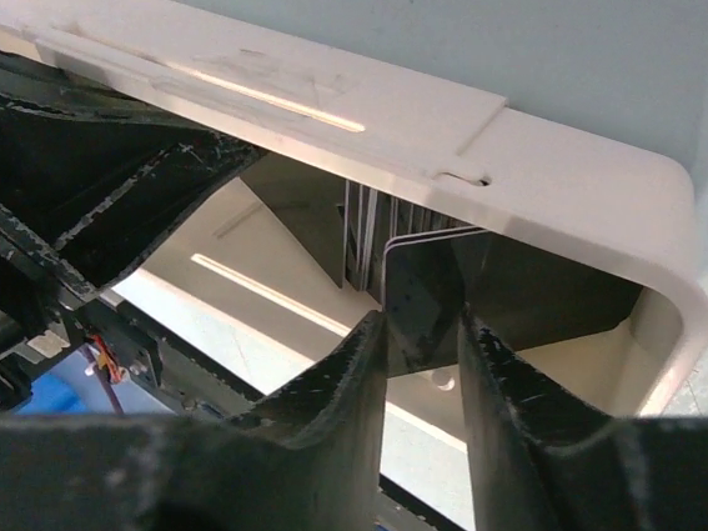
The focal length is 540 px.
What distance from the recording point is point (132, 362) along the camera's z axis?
489 millimetres

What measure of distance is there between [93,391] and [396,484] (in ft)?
1.444

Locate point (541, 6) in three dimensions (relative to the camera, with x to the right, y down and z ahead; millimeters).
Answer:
(51, -70, 139)

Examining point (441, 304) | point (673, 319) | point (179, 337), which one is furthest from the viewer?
point (179, 337)

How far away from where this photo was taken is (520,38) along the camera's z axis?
0.147 meters

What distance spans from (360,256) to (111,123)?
3.61 inches

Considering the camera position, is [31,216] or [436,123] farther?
[31,216]

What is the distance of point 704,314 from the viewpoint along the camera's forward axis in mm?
95

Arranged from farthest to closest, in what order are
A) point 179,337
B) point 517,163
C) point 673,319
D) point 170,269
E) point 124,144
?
point 179,337 → point 170,269 → point 124,144 → point 517,163 → point 673,319

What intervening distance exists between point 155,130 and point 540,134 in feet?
0.395

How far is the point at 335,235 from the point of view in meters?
0.215

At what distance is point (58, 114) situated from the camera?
15.4cm

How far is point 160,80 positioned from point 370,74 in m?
0.060

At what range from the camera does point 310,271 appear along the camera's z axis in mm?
222

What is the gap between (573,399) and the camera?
8.3 centimetres

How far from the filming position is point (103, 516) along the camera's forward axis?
3.3 cm

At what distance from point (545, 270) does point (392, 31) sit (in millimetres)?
90

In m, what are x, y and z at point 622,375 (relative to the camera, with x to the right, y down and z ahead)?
(0.080, 0.033, 0.152)

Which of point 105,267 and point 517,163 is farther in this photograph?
point 105,267

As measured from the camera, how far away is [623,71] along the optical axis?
13.5cm

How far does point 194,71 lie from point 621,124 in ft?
0.405

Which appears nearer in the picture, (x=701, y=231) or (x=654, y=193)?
(x=654, y=193)

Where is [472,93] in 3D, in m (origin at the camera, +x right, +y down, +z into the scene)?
(0.036, -0.053, 0.160)
